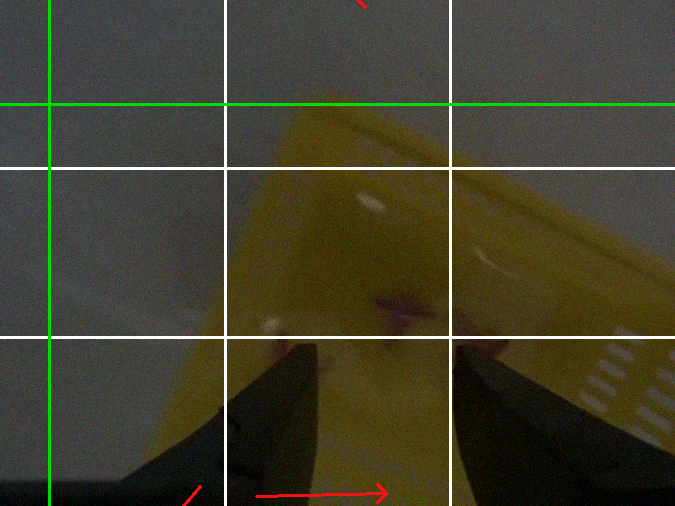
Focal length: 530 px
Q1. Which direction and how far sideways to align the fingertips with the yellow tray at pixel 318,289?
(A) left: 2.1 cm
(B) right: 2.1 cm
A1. A

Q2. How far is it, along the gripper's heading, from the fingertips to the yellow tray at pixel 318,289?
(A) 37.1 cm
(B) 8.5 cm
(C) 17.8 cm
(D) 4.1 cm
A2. B

